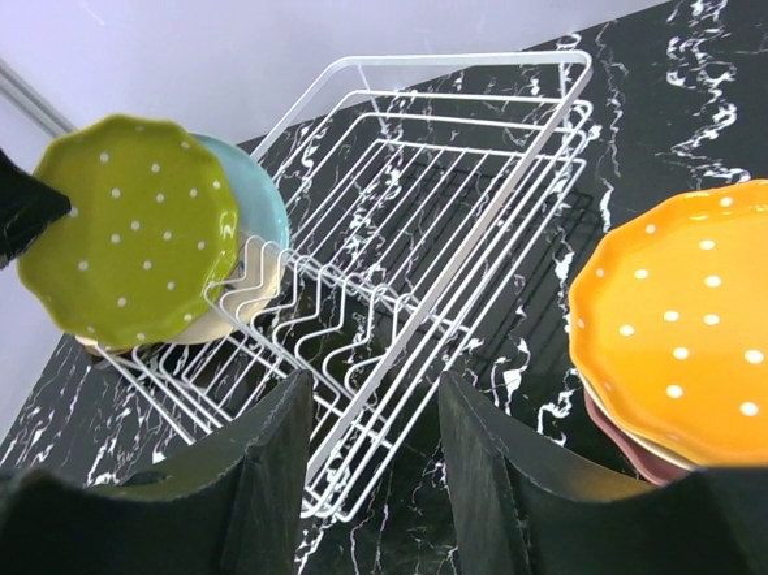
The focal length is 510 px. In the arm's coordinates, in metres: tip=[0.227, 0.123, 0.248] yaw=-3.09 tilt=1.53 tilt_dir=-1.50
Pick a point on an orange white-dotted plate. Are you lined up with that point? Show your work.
Orange white-dotted plate: pixel (680, 298)
Where the gripper would land if lowered vertically: (552, 553)
Offset right in the image ≈ 0.118 m
Offset up in the image ≈ 0.127 m
Image right, in the arm's axes = (cos(yaw), sin(yaw)) = (cos(-3.09), sin(-3.09)) = (-0.999, -0.052)
Image up, in the arm's axes = (-sin(yaw), cos(yaw)) = (0.052, -0.999)
Move = offset right × image right + offset up × image up = 0.118 × (-0.999, -0.052) + 0.127 × (0.052, -0.999) = (-0.111, -0.133) m
Goal = tip + move = (0.227, 0.123) + (-0.111, -0.133) = (0.116, -0.010) m
Length of the move = √((-0.111)² + (-0.133)²) = 0.173 m
Lined up (within 0.02 m)? 0.173 ≥ 0.02, so no
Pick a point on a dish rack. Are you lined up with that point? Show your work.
Dish rack: pixel (422, 191)
Where the gripper would land if lowered vertically: (552, 553)
Offset right in the image ≈ -0.061 m
Offset up in the image ≈ 0.377 m
Image right, in the arm's axes = (cos(yaw), sin(yaw)) = (cos(-3.09), sin(-3.09)) = (-0.999, -0.052)
Image up, in the arm's axes = (-sin(yaw), cos(yaw)) = (0.052, -0.999)
Move = offset right × image right + offset up × image up = -0.061 × (-0.999, -0.052) + 0.377 × (0.052, -0.999) = (0.081, -0.373) m
Goal = tip + move = (0.227, 0.123) + (0.081, -0.373) = (0.308, -0.250) m
Length of the move = √(0.081² + (-0.373)²) = 0.382 m
Lined up (within 0.02 m)? 0.382 ≥ 0.02, so no
